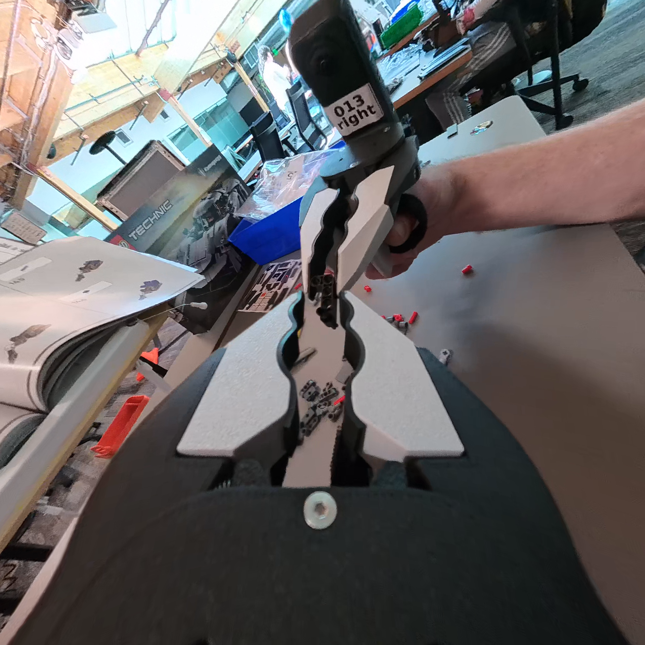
<question>which one closer to camera, point (443, 156) or the grey worktop at (506, 349)?</question>
<answer>The grey worktop at (506, 349)</answer>
<question>How far away from the viewer does point (615, 455) sit? Use m.</question>
<answer>0.158m</answer>
<question>Could you work out the distance between point (443, 156) and the grey worktop at (506, 349)? Use m.</question>
<answer>0.443m</answer>
<question>I need to know: is point (594, 212) over 0.4m from the camera? Write 1 for yes and 0 for no.</question>
<answer>0</answer>
<question>Point (66, 59): more than 2m from the lens or not? Write 1 for yes and 0 for no.</question>
<answer>1</answer>
